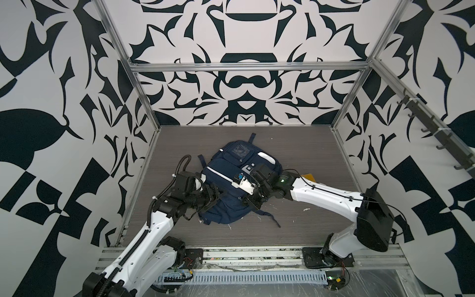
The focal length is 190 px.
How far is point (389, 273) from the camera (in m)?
0.725
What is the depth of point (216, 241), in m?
0.795
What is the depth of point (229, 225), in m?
0.844
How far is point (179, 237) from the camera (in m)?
0.816
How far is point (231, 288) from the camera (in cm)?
69.5
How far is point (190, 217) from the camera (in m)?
0.656
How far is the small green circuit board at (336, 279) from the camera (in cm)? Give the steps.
Endpoints: (327, 279), (345, 279)
Physical size ≈ 6.6 cm
Apparent size = 345 - 327 = 18 px
Distance from the camera = focal length · physical size / apparent size = 190 · 6.6 / 18 = 69.7 cm
